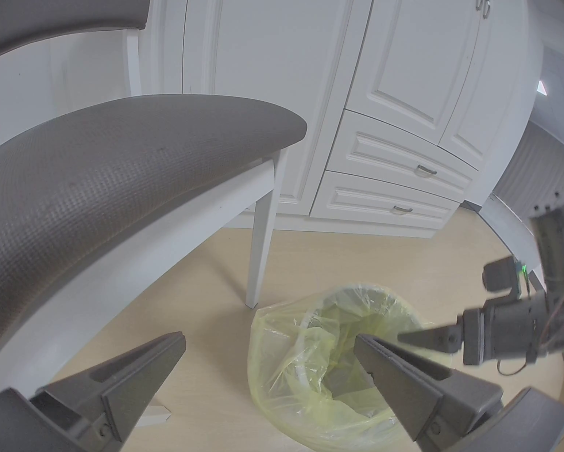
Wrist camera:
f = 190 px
Which is further off, the surface at (x=158, y=133) or the surface at (x=120, y=343)? -> The surface at (x=120, y=343), by depth.
Which object has the greater depth, the surface at (x=347, y=251) or the surface at (x=305, y=303)? -> I think the surface at (x=347, y=251).
Can you tell me whether the surface at (x=438, y=273) or the surface at (x=202, y=125) is closer to the camera? -> The surface at (x=202, y=125), by the look of it.
How far is the surface at (x=158, y=133) from the surface at (x=305, y=303)? Round it. -> About 25 centimeters, straight-line.
How much distance lies between the surface at (x=347, y=251) and the surface at (x=438, y=273), point to point? Round it. -> It's about 49 centimeters.
